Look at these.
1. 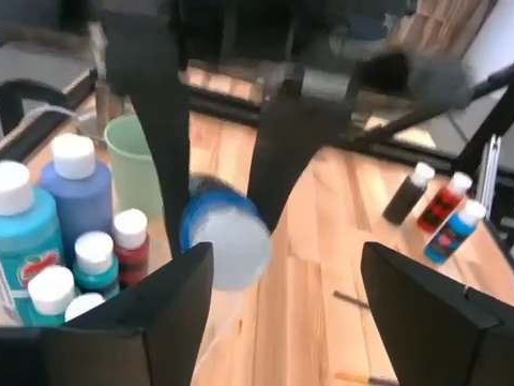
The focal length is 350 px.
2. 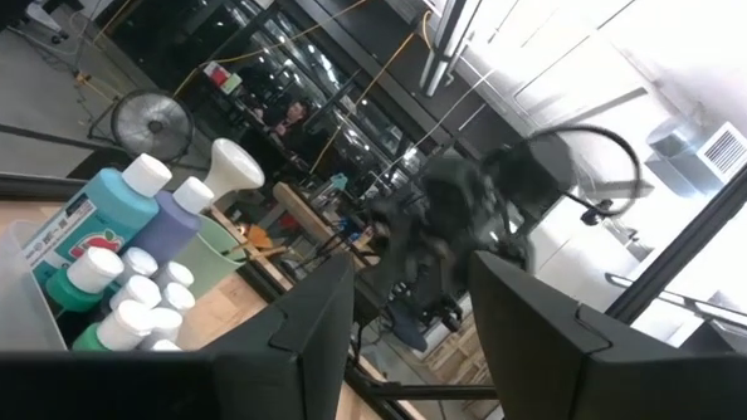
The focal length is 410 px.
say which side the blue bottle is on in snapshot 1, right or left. left
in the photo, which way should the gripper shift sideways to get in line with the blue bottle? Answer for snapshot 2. left
